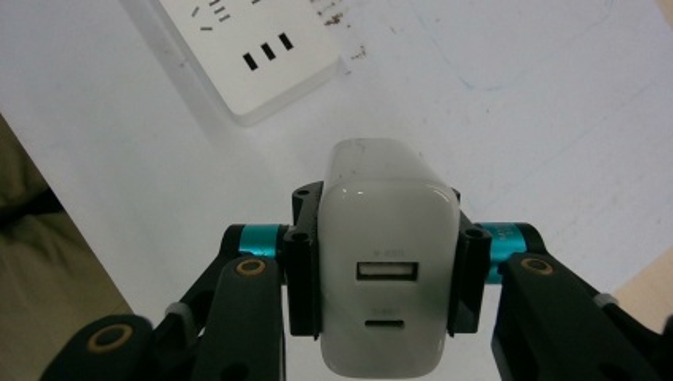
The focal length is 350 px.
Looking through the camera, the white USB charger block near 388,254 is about 3 inches away.
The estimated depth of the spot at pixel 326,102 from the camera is 10 inches.
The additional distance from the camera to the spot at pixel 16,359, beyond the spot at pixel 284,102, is 3 inches.
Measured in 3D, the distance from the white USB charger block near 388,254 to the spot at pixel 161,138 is 9 inches.
